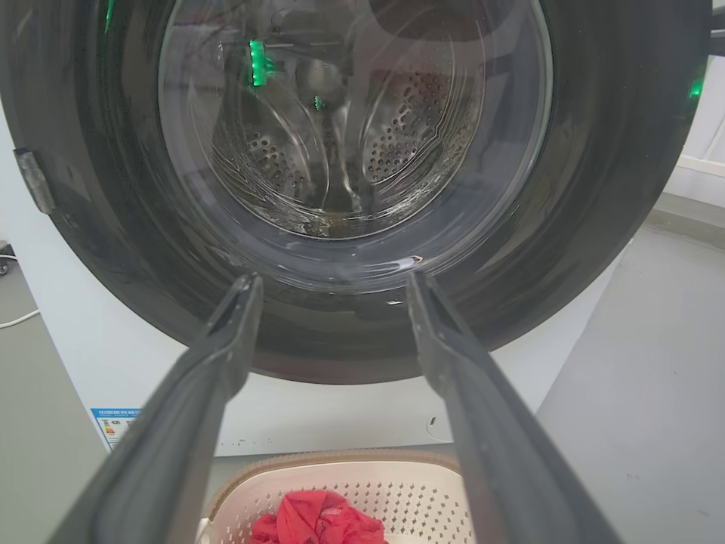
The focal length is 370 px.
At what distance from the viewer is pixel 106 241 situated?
28.9cm

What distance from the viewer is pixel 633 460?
0.623m

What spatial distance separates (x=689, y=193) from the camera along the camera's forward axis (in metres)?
1.598

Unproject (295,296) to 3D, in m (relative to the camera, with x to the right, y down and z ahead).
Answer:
(-0.067, 0.024, 0.365)

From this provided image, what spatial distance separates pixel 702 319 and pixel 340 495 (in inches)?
41.01

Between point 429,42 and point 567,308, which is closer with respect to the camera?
point 429,42

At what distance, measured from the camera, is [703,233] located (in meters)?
1.409

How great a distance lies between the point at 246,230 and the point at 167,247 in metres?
0.078

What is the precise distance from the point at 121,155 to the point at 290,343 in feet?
0.735

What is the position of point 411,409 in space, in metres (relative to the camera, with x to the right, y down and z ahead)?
(0.065, 0.188, 0.515)

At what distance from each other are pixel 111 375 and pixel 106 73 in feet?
1.075

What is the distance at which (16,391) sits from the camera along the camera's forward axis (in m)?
0.615

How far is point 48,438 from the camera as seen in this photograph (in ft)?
1.806

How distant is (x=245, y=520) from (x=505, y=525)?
444 mm

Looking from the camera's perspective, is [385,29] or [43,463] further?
[43,463]

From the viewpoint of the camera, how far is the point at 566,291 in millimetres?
361

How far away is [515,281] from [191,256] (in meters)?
0.300

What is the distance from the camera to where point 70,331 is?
0.371 meters

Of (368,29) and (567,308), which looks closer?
(368,29)

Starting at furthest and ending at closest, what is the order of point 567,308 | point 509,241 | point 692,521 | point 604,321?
point 604,321 → point 692,521 → point 567,308 → point 509,241

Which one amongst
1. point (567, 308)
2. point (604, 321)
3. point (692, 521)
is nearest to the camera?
point (567, 308)

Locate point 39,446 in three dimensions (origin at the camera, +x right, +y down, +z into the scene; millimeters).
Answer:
(-501, 273, 537)

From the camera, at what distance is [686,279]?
3.695 feet
